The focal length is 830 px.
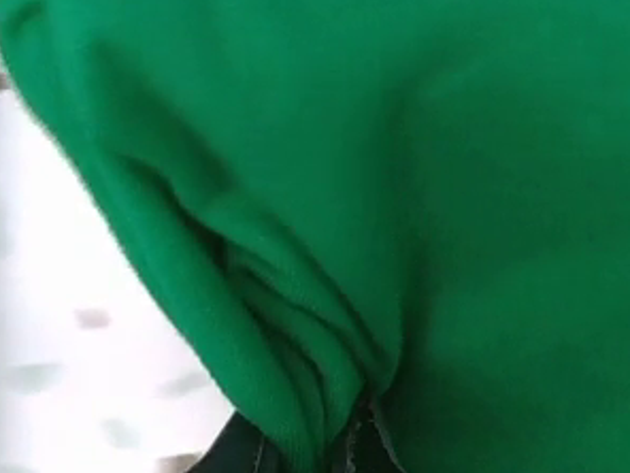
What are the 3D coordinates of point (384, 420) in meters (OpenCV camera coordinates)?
(0.012, 0.031, 0.138)

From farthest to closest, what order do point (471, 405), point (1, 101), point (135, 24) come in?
point (1, 101), point (471, 405), point (135, 24)

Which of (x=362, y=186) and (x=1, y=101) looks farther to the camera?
(x=1, y=101)

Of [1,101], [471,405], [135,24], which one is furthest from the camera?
[1,101]

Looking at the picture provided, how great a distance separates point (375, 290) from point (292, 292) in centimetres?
1.3

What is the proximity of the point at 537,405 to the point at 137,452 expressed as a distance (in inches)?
3.55

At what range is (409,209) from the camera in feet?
0.421

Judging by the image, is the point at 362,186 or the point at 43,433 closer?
the point at 362,186

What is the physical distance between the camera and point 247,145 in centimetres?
11.8

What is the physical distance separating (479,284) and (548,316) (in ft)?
0.040

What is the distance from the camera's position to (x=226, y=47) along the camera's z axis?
0.117 metres

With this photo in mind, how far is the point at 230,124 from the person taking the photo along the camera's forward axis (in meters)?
0.117

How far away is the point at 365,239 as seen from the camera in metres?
0.122

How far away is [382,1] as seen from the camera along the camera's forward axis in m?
0.119

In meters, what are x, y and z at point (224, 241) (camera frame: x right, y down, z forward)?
(-0.013, 0.001, 0.120)

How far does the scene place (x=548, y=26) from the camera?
0.121 metres

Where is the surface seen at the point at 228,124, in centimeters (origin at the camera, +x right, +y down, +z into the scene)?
(-1.2, -1.6, 11.7)

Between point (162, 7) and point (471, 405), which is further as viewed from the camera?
point (471, 405)

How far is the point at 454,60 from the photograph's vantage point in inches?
4.83

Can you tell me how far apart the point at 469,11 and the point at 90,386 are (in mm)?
115

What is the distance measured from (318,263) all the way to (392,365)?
0.020 meters

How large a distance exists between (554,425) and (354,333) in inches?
1.64

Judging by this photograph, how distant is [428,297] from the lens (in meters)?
0.133
